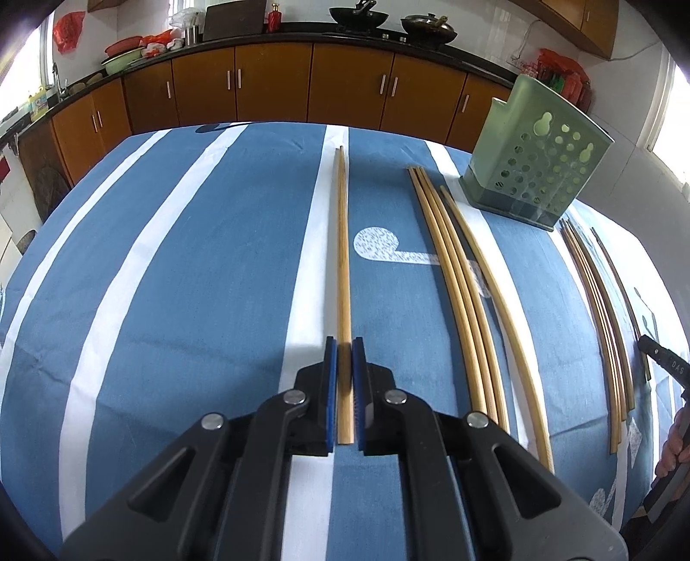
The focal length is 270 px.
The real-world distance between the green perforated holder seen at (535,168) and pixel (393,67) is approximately 1.183m.
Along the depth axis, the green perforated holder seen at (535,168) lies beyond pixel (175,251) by 0.032m.
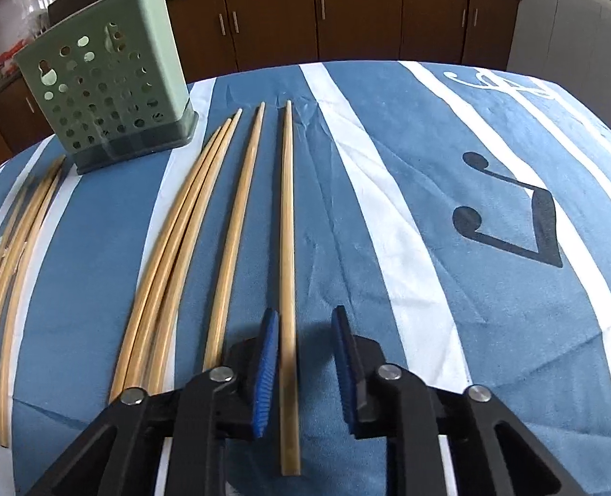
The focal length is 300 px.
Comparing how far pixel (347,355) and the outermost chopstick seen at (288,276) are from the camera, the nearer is pixel (347,355).
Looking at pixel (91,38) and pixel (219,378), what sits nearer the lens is pixel (219,378).
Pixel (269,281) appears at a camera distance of 0.148m.
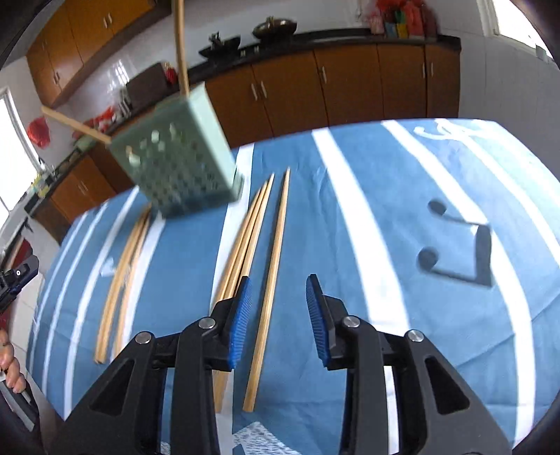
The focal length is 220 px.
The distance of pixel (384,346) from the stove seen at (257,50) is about 1.569m.
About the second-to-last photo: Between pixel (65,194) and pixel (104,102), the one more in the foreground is pixel (104,102).
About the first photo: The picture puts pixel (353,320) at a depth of 0.144m.
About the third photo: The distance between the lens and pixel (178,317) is 0.180m.
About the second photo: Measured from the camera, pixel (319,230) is 0.165m away.
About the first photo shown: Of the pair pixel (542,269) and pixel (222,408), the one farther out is pixel (542,269).
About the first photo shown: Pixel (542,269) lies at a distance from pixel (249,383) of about 0.254m.
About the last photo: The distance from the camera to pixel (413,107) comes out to 1.174m.
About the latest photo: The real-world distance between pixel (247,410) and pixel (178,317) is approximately 0.110m.
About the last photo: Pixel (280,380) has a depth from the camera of 0.127m.
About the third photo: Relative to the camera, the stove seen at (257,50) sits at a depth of 1.060m.
